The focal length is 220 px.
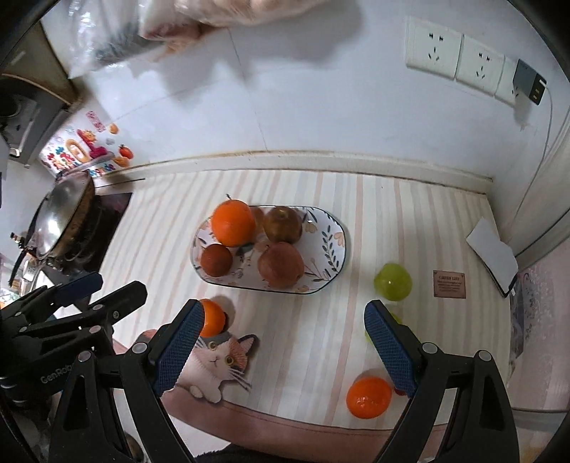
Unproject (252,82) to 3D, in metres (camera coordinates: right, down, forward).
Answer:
(-0.053, -0.277, 0.307)

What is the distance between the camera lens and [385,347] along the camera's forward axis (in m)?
0.082

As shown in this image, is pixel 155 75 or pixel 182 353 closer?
pixel 182 353

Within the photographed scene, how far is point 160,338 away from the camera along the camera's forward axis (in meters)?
0.075

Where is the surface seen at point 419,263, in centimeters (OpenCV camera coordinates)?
(24.0, 3.8, 33.5)

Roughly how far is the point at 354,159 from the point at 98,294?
71.7 cm

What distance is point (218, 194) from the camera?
0.487 metres

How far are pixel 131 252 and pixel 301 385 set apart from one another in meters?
0.485

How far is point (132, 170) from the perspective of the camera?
0.571 meters

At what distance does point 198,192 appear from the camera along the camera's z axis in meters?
0.504

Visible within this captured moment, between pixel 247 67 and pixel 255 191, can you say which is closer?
pixel 247 67

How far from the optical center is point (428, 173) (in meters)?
0.386

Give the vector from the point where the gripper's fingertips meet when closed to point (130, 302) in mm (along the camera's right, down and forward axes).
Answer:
(-106, 5, -8)

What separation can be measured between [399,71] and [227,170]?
43.9cm

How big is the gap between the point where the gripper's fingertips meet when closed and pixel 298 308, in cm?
22.5

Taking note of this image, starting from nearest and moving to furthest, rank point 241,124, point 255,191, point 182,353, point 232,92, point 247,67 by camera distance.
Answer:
1. point 182,353
2. point 247,67
3. point 232,92
4. point 241,124
5. point 255,191

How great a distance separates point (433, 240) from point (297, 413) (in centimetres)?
38.1

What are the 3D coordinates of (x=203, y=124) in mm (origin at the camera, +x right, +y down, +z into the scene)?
(-174, -256, 409)

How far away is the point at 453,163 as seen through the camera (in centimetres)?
35.0

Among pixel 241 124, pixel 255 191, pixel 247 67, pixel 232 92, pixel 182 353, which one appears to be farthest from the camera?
pixel 255 191

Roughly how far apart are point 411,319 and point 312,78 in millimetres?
422

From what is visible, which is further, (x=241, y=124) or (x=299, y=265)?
(x=241, y=124)

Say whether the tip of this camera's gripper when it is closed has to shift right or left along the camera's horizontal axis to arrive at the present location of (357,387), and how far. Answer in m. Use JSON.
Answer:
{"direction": "right", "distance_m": 0.099}

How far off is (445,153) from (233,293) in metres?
0.501

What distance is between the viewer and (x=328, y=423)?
0.804 ft

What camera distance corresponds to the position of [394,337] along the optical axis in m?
0.077

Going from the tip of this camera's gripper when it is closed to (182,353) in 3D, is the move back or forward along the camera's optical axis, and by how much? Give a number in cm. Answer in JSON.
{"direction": "back", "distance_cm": 4.8}
